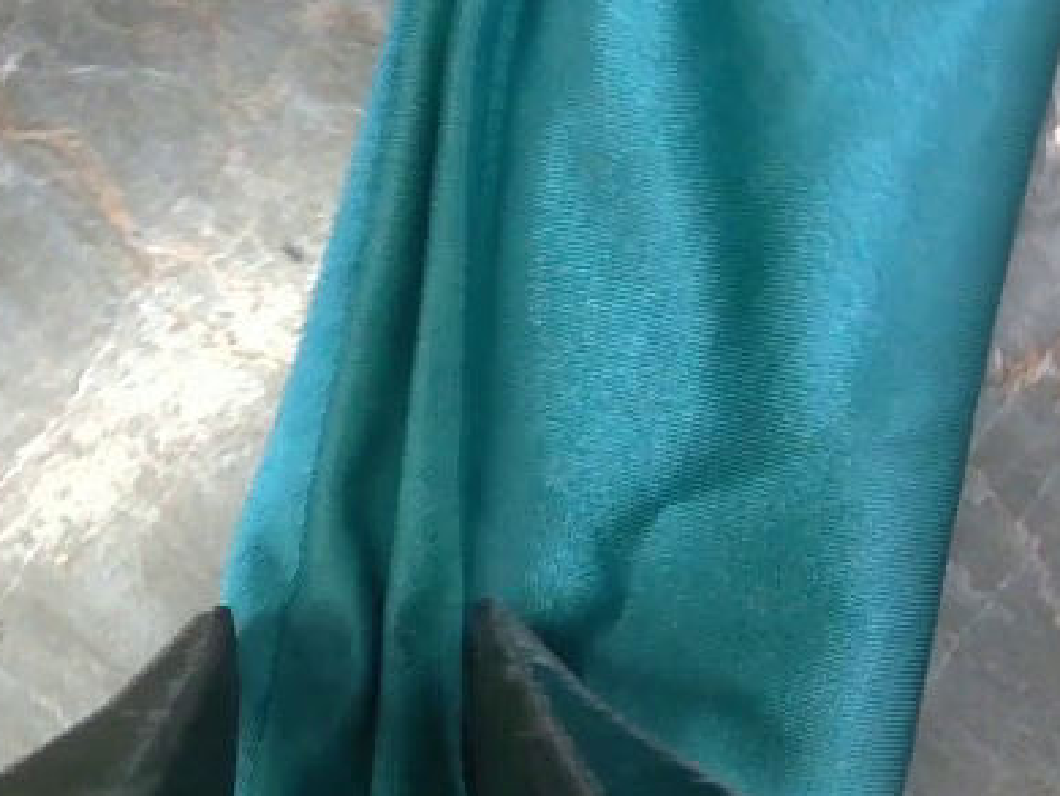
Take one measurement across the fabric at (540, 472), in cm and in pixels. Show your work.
Real size ≈ 8.5 cm
Edge pixels: (280, 414), (941, 561)
Size in pixels = √((941 − 280)² + (561 − 414)²) = 677 px
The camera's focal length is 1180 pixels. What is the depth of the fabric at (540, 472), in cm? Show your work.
Depth = focal length × real size ÷ size in pixels = 1180 × 8.5 ÷ 677 = 14.8 cm
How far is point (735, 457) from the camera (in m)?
0.145
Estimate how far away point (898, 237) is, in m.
0.140
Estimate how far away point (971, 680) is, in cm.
15.2
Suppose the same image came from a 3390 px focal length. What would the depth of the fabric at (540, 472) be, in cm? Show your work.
Depth = focal length × real size ÷ size in pixels = 3390 × 8.5 ÷ 677 = 42.6 cm
